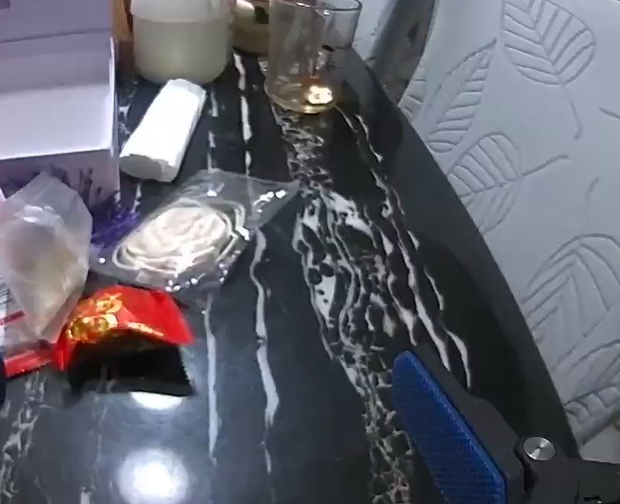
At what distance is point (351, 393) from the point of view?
0.241 m

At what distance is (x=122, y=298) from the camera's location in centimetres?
21.5

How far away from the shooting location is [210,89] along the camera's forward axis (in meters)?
0.444

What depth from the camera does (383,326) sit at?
277 millimetres

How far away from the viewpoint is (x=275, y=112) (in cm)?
43.4

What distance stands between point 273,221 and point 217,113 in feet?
0.491

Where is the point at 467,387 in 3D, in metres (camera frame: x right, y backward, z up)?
(0.095, -0.258, -0.079)

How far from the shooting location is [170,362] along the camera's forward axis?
0.763ft

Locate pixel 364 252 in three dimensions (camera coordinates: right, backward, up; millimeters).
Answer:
(37, -318, -1)

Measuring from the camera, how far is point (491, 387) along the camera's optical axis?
0.260 meters

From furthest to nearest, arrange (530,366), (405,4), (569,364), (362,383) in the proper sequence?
(405,4) > (569,364) > (530,366) > (362,383)

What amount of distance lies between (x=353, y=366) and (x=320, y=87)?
0.893 ft

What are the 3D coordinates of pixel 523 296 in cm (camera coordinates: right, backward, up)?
(17.8, -35.9, -3.9)

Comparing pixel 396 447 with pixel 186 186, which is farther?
pixel 186 186

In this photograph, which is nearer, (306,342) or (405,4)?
(306,342)

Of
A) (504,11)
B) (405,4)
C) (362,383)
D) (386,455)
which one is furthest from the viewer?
(405,4)

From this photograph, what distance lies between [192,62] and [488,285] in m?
0.325

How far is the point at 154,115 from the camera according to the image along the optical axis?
0.355 m

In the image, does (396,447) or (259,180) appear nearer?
(396,447)

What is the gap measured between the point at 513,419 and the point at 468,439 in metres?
0.200

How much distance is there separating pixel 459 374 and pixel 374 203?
15.0 cm

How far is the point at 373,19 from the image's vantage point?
597mm

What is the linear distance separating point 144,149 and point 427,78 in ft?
1.070
